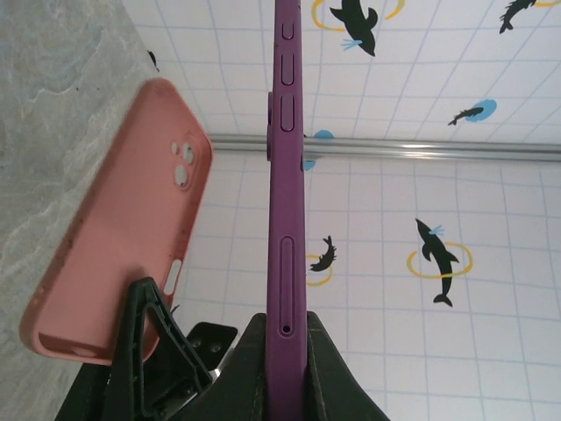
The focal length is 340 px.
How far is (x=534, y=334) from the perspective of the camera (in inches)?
26.07

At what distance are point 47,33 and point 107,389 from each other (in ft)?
1.180

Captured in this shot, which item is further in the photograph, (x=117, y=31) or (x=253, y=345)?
(x=117, y=31)

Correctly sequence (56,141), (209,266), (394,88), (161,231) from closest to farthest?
(161,231)
(56,141)
(394,88)
(209,266)

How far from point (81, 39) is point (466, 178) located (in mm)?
772

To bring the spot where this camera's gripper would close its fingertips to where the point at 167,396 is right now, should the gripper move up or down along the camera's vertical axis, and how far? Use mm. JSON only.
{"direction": "down", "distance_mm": 67}

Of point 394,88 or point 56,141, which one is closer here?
point 56,141

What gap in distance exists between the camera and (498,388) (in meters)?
0.634

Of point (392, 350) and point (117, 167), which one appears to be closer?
point (117, 167)

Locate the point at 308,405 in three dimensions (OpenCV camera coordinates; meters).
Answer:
(0.006, 0.038, 0.068)

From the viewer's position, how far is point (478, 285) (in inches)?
27.52

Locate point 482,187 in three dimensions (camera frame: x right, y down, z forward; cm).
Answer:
(45.9, -5.6, 77.0)

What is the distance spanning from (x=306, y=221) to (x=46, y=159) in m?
0.516

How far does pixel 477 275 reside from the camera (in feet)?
2.314

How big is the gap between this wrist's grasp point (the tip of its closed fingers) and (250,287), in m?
0.642

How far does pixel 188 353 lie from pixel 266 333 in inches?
5.72

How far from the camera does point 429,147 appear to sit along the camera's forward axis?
2.566 ft

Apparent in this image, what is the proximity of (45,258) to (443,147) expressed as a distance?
0.775 meters

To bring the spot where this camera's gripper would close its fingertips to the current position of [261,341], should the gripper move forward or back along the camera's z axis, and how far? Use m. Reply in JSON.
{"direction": "back", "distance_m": 0.020}

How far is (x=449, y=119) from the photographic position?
70.7 cm

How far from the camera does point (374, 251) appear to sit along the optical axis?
735 mm

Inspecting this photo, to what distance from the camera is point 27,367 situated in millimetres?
341

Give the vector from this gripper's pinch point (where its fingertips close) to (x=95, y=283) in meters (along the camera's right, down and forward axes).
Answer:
(-0.087, 0.000, 0.062)

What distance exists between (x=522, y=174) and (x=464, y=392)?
0.490 metres

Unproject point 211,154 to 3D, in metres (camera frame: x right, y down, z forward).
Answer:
(-0.047, -0.040, 0.237)

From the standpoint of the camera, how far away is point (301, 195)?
0.262 ft

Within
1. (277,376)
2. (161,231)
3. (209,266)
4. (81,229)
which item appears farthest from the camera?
(209,266)
